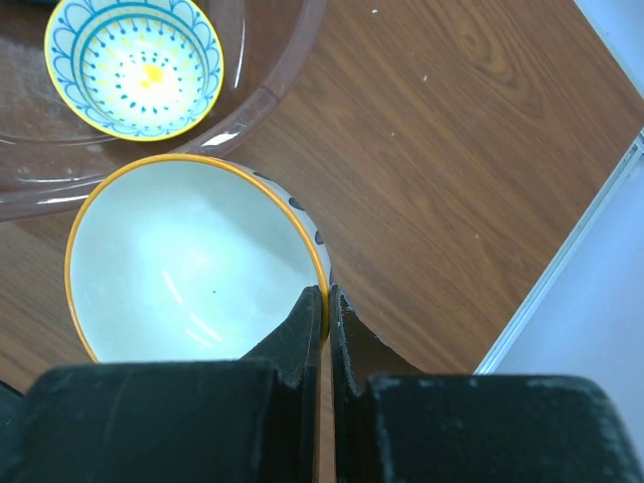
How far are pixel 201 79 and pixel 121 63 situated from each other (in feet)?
0.221

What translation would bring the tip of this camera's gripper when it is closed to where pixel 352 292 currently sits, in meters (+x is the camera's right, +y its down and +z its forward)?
(0.024, 0.027, 0.254)

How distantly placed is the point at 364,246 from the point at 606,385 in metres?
0.283

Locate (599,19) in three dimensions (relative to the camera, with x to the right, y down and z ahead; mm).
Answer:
(344, -292, 500)

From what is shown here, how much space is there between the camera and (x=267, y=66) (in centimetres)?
37.3

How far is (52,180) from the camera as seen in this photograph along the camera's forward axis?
12.72 inches

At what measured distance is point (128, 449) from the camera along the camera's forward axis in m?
0.030

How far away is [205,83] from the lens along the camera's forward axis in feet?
1.043

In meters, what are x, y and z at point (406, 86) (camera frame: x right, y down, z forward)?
(0.080, -0.171, 0.417)

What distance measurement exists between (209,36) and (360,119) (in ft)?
0.533

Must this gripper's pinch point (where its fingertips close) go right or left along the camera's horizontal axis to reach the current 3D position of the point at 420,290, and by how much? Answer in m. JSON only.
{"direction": "right", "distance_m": 0.098}

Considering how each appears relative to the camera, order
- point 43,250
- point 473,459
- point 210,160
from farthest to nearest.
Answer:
point 43,250 > point 210,160 > point 473,459

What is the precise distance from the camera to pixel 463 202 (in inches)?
17.35

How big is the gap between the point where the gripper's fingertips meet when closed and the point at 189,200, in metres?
0.075

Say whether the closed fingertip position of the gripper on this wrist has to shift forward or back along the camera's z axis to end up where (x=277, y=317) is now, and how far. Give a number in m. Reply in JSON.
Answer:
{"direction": "forward", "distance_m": 0.041}

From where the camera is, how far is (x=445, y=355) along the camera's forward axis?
438 mm

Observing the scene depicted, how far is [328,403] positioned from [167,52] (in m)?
0.336

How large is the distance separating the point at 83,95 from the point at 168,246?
19.4cm

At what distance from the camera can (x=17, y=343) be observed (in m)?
0.319

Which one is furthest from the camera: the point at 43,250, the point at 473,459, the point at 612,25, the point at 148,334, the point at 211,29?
the point at 612,25

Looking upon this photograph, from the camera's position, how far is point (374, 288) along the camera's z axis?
411mm

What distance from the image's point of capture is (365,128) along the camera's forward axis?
0.405 m

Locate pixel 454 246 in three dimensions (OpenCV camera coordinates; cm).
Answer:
(13.8, -0.2, 43.9)

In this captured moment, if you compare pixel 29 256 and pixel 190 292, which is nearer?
pixel 190 292

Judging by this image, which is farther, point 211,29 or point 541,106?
point 541,106

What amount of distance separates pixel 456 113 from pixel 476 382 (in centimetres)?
45.3

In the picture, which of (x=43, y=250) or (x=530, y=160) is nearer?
(x=43, y=250)
